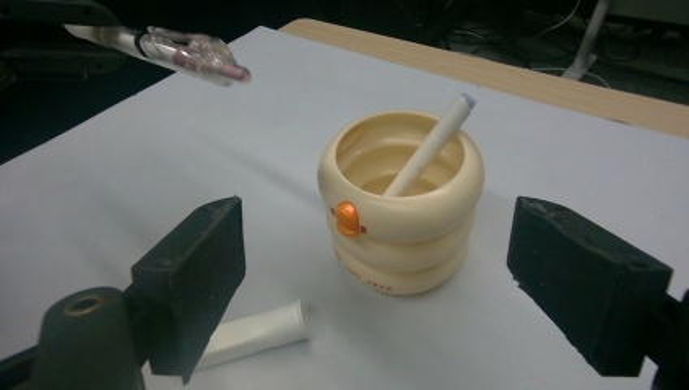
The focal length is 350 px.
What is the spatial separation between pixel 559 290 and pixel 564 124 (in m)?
0.34

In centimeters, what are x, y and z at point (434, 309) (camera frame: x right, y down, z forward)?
(6.4, 8.1, 24.7)

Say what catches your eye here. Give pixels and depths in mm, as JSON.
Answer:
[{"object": "white cap", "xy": [252, 333], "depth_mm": 229}, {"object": "white pen", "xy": [431, 147], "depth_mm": 220}]

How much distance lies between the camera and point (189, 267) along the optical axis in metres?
0.07

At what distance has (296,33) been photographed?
2.046 ft

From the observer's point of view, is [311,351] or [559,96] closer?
[311,351]

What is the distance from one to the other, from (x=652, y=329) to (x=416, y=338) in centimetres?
18.6

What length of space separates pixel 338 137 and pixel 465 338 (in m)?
0.16

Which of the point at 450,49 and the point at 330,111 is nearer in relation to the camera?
the point at 330,111

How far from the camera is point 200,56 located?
131 millimetres

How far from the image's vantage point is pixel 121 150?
16.44 inches

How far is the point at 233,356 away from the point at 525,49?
1.78 m

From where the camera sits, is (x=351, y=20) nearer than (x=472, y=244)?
No

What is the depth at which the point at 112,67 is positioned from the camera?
0.17 m

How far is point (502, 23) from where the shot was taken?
1.63 m

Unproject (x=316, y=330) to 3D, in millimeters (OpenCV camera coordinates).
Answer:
(-19, 96, 247)

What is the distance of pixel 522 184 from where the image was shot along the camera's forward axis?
312 mm

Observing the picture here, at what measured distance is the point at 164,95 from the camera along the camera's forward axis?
0.49 m
